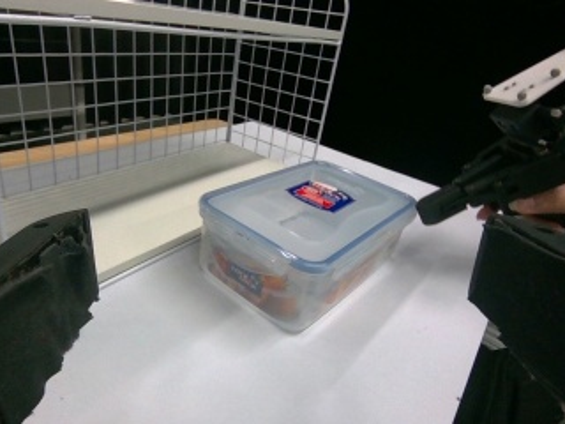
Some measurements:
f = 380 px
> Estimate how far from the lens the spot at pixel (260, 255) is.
about 26.8 centimeters
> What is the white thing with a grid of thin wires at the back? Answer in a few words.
A wire rack
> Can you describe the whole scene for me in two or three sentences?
A clear plastic box with a blue-rimmed lid sits on a white table, with something orange visible inside it. Behind it is a white wire rack with a pale shelf, and the background is dark. Black gripper fingers show at the left and right edges, and a hand holding a black device is at the right.
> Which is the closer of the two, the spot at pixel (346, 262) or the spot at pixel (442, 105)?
the spot at pixel (346, 262)
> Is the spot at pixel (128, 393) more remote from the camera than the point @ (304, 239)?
nope
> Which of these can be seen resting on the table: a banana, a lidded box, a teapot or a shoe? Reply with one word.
Box
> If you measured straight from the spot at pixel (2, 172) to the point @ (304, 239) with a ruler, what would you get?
about 35.4 centimeters
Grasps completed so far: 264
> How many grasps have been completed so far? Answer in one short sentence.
264 grasps have been completed so far.
